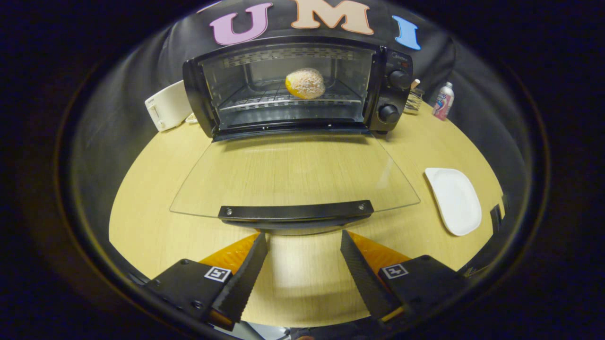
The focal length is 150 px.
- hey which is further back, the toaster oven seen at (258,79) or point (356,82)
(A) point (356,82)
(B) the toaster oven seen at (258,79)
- (B)
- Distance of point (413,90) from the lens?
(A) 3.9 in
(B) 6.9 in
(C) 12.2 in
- (C)
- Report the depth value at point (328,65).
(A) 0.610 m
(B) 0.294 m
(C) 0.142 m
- (B)
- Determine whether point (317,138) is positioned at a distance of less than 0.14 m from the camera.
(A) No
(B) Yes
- (A)
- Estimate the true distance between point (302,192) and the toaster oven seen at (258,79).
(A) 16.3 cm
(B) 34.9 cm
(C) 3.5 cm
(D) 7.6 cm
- (B)
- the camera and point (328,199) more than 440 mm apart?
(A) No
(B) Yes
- (A)
